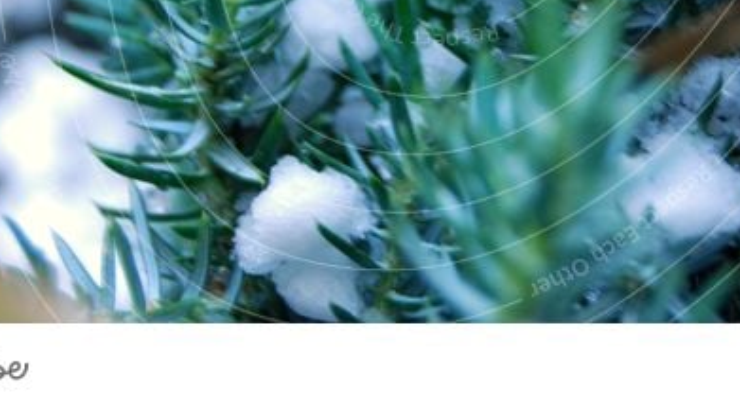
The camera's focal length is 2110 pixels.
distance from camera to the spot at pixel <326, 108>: 22.1 cm
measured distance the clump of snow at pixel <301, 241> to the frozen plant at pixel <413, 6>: 2.7 cm
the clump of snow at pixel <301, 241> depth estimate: 21.7 cm
